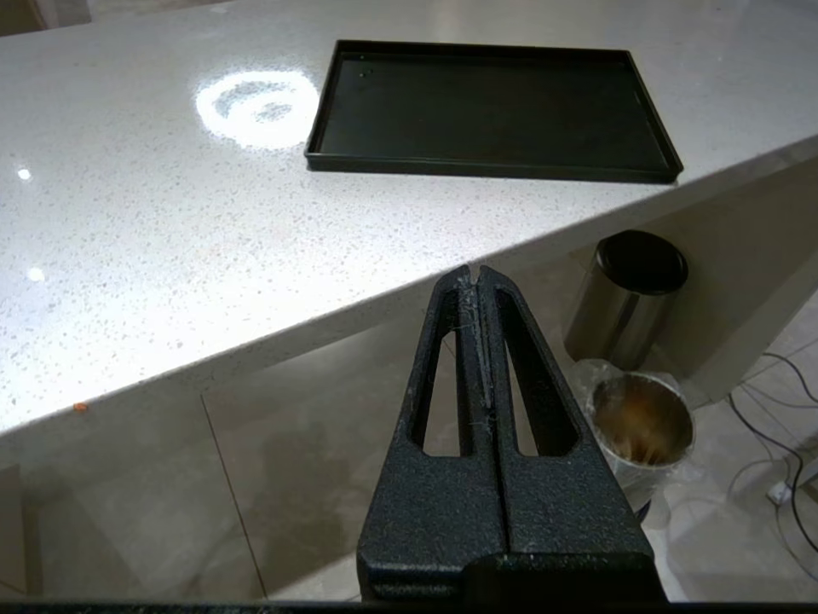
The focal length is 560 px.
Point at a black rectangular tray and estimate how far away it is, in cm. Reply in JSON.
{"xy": [435, 109], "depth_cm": 60.0}
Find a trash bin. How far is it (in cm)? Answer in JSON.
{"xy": [636, 275], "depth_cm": 129.9}
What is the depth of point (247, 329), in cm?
40.1
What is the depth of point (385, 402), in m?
1.35
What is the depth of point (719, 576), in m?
1.12
